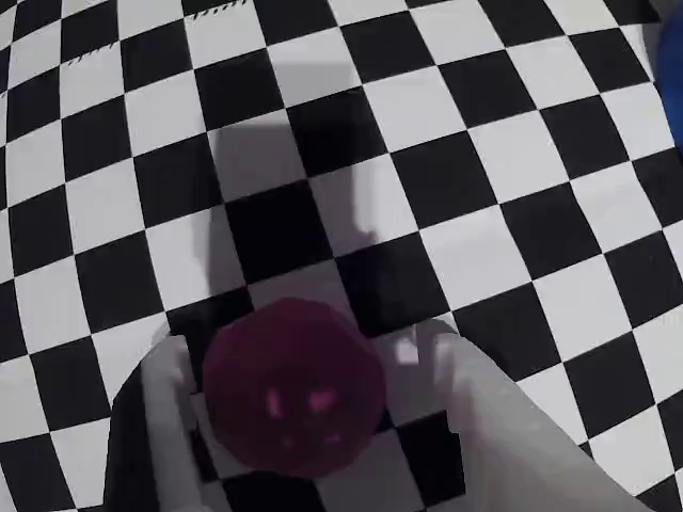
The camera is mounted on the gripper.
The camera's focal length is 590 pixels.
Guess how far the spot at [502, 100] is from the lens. 14.3 centimeters.
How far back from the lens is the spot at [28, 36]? 14.3 centimeters.
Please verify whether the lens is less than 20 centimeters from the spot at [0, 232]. Yep.
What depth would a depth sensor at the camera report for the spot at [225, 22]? 14.6 centimeters.
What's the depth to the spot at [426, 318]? 12.8 centimeters.
